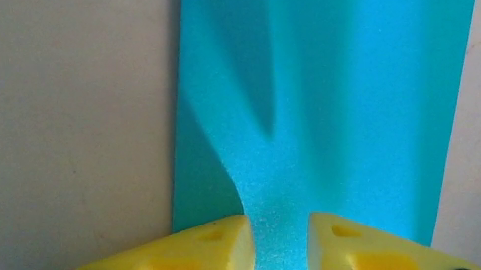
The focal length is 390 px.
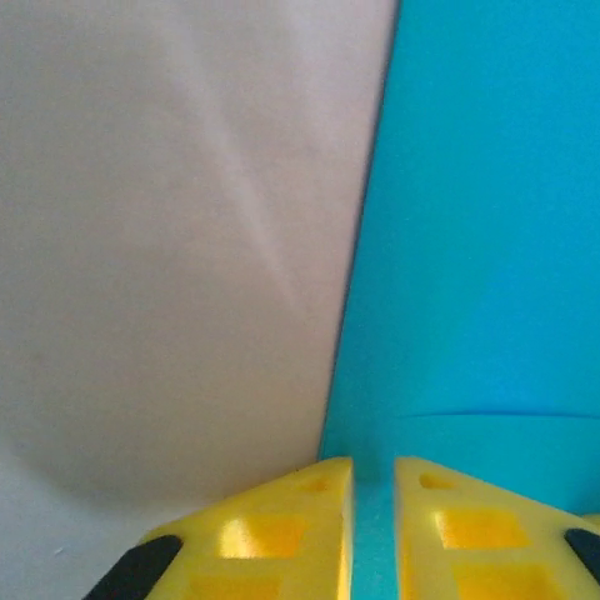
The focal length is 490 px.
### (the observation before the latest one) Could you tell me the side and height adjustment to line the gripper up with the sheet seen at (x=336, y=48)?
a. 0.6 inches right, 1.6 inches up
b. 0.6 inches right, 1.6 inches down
a.

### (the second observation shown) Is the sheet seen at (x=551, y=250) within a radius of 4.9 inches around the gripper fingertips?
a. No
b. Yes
b.

